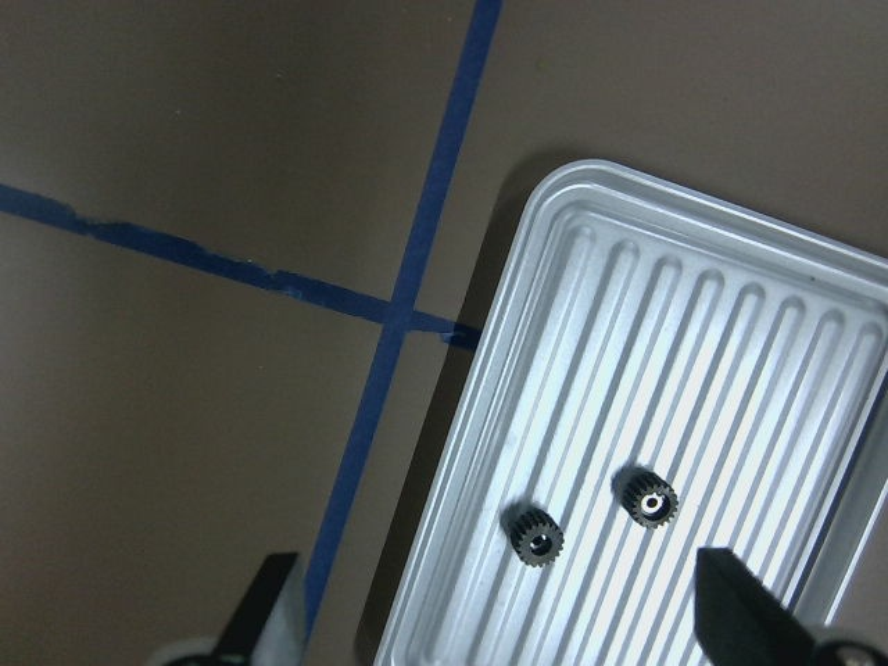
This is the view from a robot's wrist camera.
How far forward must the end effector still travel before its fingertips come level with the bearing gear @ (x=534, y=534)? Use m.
0.11
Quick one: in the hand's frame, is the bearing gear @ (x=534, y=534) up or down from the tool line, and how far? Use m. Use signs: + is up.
-0.04
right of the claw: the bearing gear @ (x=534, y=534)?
yes
